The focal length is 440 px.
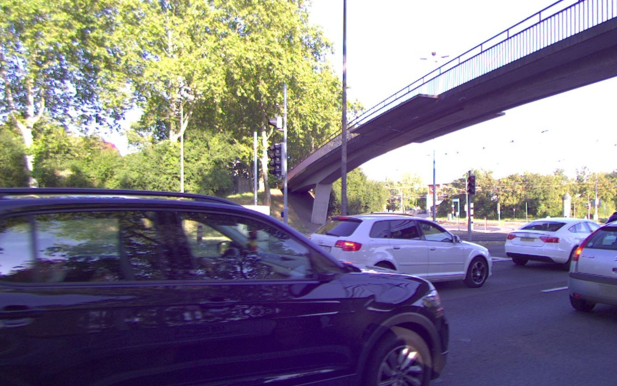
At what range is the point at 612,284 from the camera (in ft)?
18.8

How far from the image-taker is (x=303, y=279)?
109 inches

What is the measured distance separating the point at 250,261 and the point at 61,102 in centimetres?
4439

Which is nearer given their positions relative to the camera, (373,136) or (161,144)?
(373,136)

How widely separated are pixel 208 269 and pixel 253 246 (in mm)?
646

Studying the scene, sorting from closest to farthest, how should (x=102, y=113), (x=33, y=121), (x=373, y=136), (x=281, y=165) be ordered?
(x=281, y=165), (x=373, y=136), (x=33, y=121), (x=102, y=113)

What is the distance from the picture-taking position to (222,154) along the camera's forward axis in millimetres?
39318

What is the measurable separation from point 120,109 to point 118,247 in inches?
1713

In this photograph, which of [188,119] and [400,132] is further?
[188,119]

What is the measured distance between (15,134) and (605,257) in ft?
142

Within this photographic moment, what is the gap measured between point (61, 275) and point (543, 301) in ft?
24.6

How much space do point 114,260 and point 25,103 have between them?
44975 millimetres

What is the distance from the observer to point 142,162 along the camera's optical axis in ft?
123

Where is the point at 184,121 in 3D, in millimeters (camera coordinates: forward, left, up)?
(40391, 10884, 6069)

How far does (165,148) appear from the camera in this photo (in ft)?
127

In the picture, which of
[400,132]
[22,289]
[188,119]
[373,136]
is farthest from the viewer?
[188,119]

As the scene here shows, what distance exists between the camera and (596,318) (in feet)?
19.6

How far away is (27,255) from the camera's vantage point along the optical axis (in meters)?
2.24

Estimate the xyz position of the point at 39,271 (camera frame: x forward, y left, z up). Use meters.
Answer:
(2.33, 1.36, -0.38)

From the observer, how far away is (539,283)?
9.03 metres

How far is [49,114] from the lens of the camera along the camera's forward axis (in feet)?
123

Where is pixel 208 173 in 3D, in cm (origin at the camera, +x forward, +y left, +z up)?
(3897, 862, 160)

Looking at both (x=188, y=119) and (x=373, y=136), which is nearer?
(x=373, y=136)
